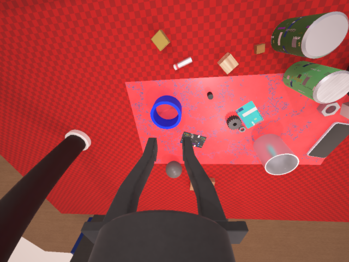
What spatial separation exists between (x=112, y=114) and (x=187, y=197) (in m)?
0.54

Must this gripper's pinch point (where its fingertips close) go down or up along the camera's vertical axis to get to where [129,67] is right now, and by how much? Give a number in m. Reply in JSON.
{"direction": "up", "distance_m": 0.194}

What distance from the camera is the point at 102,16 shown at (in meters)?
0.35

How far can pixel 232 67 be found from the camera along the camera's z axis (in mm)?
357

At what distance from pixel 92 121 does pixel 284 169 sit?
0.67 meters

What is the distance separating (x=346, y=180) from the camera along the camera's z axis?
1.914 ft

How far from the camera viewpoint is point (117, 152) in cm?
60.1

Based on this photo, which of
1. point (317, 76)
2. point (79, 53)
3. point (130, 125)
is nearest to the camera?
point (317, 76)

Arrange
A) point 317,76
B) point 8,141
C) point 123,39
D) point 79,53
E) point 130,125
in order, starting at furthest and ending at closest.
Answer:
point 8,141
point 130,125
point 79,53
point 123,39
point 317,76

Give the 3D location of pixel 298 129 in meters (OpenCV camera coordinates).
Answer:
(0.405, -0.004, 0.474)

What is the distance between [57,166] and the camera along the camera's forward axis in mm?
421

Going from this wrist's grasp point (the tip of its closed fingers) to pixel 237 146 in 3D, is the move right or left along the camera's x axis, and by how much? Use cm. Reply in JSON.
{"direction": "right", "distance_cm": 23.7}

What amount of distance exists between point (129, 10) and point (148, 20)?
4.7 cm

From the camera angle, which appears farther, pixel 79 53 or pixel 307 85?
pixel 79 53

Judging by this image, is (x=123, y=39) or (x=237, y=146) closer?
(x=123, y=39)

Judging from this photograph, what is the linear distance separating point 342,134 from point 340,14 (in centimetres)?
41.4

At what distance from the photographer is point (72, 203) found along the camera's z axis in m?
0.87

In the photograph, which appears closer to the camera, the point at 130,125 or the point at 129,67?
the point at 129,67

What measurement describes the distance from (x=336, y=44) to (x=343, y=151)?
46.8cm

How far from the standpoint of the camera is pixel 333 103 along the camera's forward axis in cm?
39.8

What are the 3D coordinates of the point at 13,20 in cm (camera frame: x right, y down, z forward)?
(-40.8, -28.1, 36.6)

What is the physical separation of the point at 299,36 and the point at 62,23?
0.52 meters

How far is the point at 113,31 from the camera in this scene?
363 millimetres

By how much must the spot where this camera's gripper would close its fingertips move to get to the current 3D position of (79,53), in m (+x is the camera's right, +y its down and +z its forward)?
(-0.255, -0.227, 0.223)

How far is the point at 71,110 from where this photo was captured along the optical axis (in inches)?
19.76

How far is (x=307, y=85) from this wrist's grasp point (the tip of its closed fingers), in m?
0.34

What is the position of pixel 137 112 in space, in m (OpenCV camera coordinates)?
(-0.125, -0.063, 0.485)
